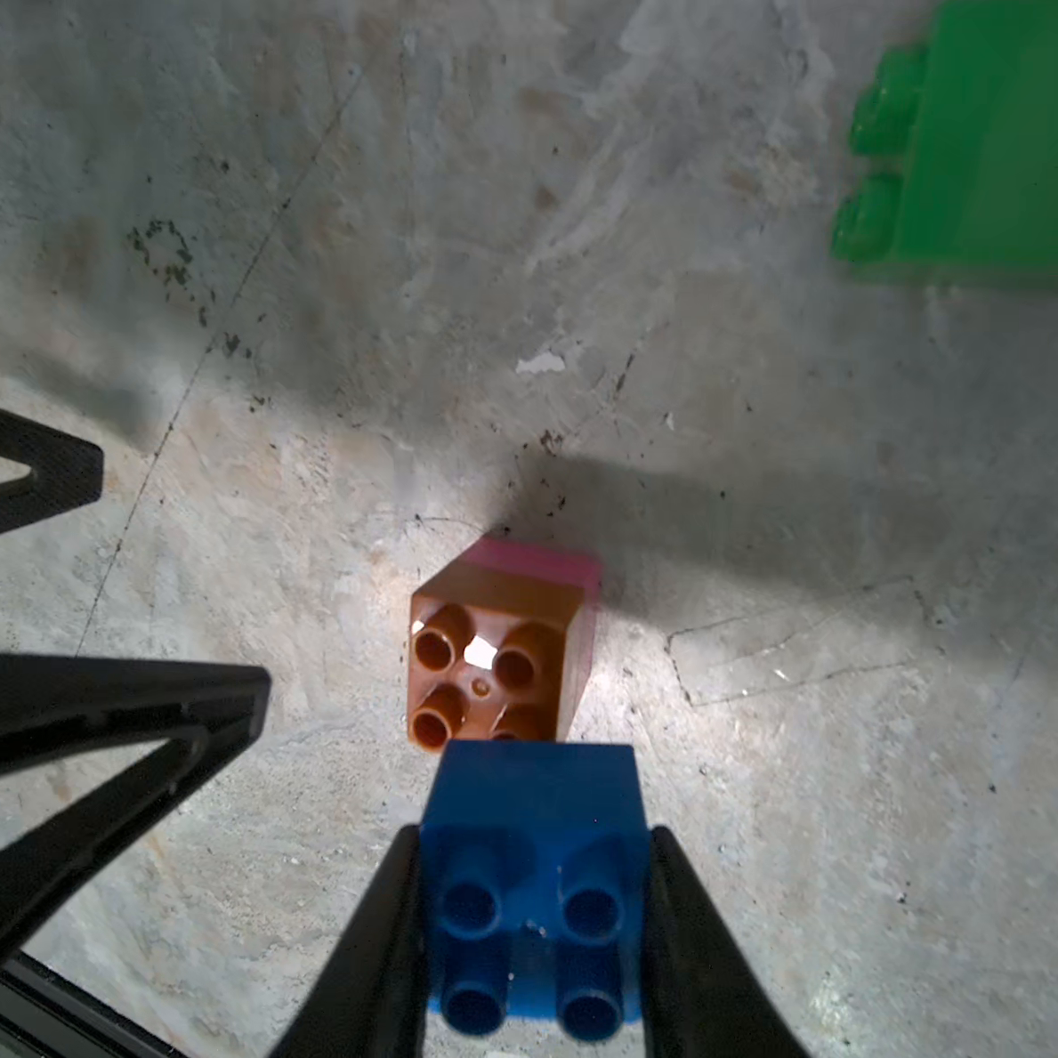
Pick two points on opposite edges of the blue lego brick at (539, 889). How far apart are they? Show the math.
Actual span: about 3.0 cm
Opposite edges: (423, 885), (644, 894)
Span in the image = sqrt((644 - 423)^2 + (894 - 885)^2) = 221 px
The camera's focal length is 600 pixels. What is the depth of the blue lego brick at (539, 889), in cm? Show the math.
Depth = focal length * actual span / span in the image = 600 * 3.0 / 221 = 8.1 cm
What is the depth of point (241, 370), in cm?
16.3
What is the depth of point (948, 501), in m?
0.123
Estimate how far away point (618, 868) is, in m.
0.080
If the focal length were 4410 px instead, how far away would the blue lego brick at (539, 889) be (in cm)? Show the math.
Depth = focal length * actual span / span in the image = 4410 * 3.0 / 221 = 59.9 cm
